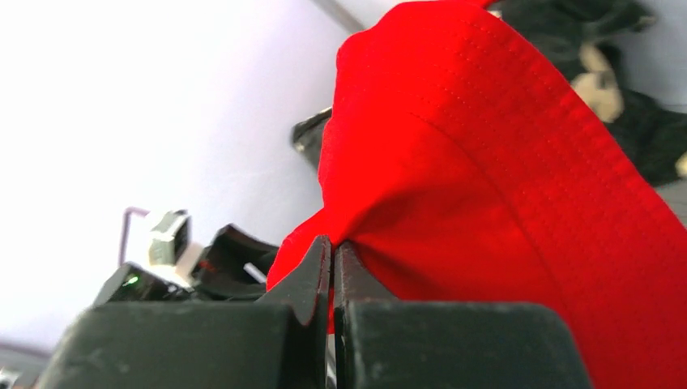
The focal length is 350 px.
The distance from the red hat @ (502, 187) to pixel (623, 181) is 4.4 centimeters.
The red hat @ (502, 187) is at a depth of 13.9 centimeters.
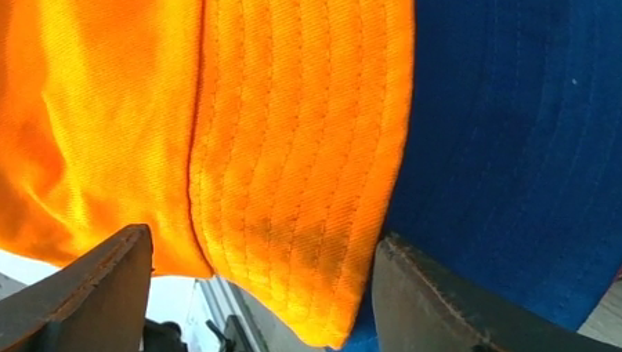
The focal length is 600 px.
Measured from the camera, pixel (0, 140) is 16.8 centimeters away.
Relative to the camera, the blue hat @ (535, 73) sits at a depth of 16.0 centimeters.
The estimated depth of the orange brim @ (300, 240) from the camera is 15.4 centimeters.
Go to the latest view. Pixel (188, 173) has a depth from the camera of 15.4 centimeters.
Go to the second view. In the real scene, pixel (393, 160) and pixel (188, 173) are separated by 5.2 centimeters, point to point.
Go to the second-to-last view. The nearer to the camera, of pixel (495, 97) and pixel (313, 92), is pixel (495, 97).
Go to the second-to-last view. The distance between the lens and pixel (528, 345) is 3.2 centimeters.
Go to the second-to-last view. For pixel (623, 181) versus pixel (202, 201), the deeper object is pixel (202, 201).
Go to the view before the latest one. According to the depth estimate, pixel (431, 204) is 14.1 centimeters from the camera.
